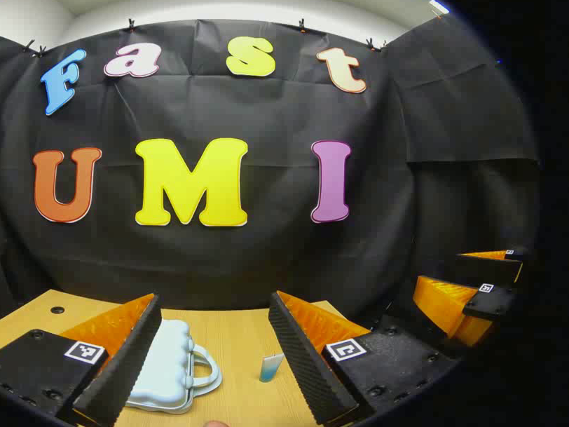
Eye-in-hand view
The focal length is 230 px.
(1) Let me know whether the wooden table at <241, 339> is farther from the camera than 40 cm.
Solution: yes
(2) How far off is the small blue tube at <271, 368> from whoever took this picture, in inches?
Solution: 12.5 in
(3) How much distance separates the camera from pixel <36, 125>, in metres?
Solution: 0.366 m
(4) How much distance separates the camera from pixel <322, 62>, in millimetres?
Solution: 692 mm
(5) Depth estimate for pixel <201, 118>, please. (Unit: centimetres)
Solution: 56.7 cm
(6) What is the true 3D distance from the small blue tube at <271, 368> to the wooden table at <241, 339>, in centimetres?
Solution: 24.1 cm
